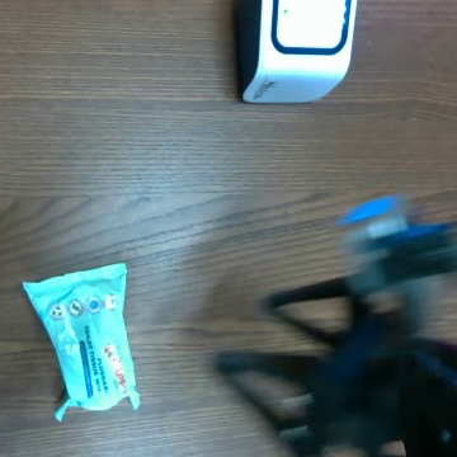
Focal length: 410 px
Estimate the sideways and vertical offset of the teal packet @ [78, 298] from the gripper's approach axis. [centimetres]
8.3 cm to the left / 13.5 cm down
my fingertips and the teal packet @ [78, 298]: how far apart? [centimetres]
27.0 cm
